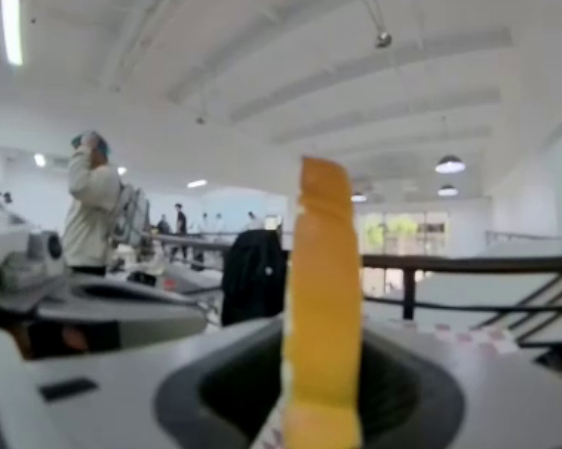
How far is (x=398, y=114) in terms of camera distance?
3.81 meters

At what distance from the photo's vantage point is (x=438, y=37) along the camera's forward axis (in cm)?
197.1

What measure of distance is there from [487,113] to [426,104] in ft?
4.25

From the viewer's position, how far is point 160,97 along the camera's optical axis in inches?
149.51

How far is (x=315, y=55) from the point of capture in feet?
9.21

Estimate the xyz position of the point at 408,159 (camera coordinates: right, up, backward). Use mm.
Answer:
(3463, 1783, -5363)

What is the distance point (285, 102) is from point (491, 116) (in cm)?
418.9

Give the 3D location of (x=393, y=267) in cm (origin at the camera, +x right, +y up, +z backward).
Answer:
(52.6, -20.8, -96.4)

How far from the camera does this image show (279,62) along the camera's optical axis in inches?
119.84

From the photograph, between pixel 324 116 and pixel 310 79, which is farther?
pixel 324 116

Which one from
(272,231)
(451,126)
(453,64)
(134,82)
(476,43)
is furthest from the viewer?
(451,126)

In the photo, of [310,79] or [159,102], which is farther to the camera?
[159,102]

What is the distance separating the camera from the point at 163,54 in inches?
103.98

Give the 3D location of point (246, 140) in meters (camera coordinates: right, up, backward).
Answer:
(-0.920, 2.200, -5.633)

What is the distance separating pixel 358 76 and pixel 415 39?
1.04 meters

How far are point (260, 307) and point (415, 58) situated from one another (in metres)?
3.65

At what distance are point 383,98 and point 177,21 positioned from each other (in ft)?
11.86

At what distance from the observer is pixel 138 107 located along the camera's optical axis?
3932 millimetres

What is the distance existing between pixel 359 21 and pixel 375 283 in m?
7.35

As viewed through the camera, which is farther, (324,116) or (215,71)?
(324,116)

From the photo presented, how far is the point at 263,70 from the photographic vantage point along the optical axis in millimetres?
3250

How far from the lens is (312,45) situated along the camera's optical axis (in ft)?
8.51

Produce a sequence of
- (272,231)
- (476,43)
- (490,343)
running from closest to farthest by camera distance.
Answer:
(490,343), (272,231), (476,43)
